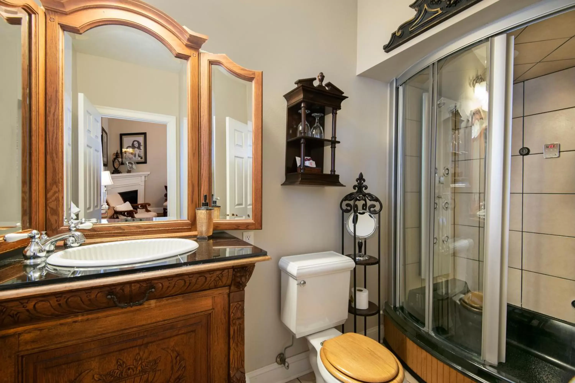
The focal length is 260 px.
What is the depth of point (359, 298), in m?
1.773
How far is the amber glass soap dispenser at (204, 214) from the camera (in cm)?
127.2
